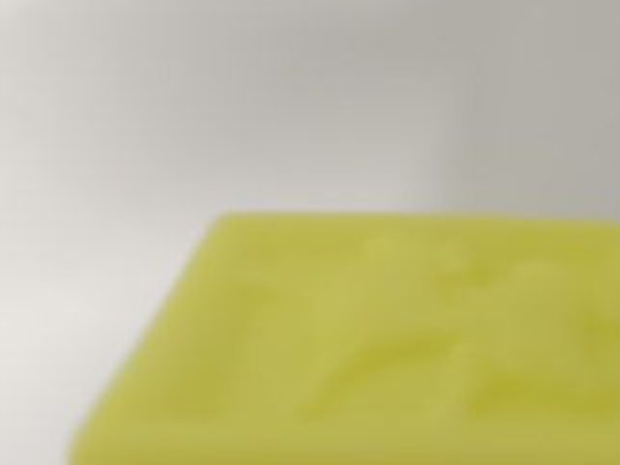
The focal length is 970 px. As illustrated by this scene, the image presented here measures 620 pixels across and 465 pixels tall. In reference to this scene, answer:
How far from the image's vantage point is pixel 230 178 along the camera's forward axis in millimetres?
159

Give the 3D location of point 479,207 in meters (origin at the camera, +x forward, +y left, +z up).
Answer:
(0.154, -0.027, 0.004)

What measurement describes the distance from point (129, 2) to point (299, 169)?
36 mm

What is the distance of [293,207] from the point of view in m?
0.159

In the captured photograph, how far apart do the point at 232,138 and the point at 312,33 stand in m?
0.021

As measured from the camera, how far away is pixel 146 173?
16.0 cm

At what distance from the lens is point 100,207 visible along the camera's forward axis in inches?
6.43

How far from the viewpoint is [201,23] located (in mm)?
152

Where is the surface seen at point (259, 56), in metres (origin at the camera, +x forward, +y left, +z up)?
(0.152, 0.008, 0.027)

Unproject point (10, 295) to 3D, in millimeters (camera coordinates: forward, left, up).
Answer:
(170, 49, -10)

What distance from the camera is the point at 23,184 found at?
0.164 meters

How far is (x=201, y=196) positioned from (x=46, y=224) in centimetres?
2.6

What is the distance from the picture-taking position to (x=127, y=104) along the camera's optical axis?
157mm

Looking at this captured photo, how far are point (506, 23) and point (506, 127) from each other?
0.016 meters

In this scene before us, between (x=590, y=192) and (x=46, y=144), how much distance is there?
0.087 metres

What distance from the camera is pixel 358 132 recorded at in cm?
15.3

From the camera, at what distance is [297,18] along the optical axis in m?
0.149
